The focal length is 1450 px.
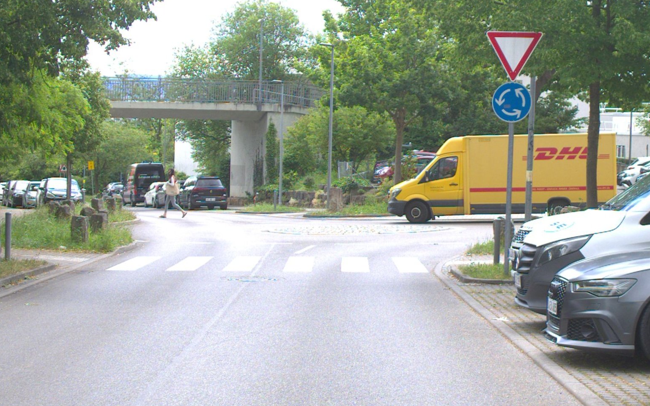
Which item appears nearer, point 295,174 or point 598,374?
point 598,374

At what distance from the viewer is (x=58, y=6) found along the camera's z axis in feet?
68.6

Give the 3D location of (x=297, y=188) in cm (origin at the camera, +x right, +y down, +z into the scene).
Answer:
(-138, -71, 7098)

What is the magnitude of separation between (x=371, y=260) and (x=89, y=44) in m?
8.11

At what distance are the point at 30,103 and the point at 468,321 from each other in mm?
10680

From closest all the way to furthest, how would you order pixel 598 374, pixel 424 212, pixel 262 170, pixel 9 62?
1. pixel 598 374
2. pixel 9 62
3. pixel 424 212
4. pixel 262 170

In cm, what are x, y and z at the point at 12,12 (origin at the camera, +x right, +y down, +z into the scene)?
(-417, -253, 1940)

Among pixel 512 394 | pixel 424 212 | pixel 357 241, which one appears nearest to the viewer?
pixel 512 394

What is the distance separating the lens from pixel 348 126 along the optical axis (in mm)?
67436

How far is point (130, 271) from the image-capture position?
24.3 m

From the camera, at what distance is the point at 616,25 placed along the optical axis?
22005 mm

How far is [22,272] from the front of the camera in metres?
21.1

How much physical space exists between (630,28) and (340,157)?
50563 mm

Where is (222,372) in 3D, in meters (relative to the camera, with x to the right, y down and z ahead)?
(-0.84, 1.39, 11.91)

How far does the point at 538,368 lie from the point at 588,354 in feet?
2.59

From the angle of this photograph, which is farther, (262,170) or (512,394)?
(262,170)

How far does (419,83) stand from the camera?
175 ft

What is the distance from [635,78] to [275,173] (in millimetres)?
55791

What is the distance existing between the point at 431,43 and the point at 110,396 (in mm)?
44643

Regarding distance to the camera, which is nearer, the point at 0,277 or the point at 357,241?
the point at 0,277

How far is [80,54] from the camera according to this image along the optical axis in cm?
2137

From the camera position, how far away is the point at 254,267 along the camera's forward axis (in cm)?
2529

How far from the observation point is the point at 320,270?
24657 mm
